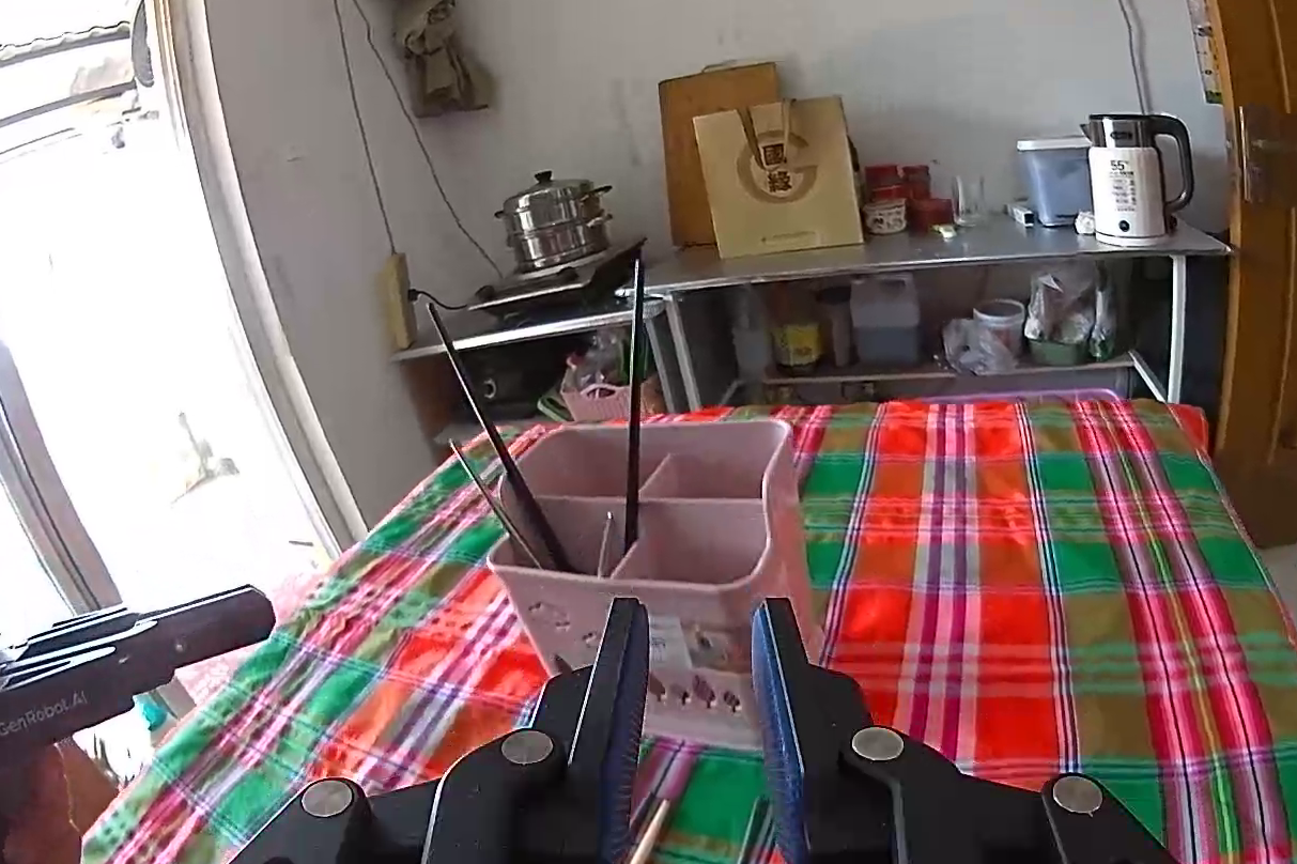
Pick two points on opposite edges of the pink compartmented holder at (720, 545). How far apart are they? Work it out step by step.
True span ≈ 17.0 cm
Edges: (646, 425), (658, 734)
Apparent span = sqrt((658 - 646)^2 + (734 - 425)^2) = 309 px
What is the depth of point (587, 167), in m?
1.65
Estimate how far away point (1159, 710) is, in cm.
25.2
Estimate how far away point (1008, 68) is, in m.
1.20
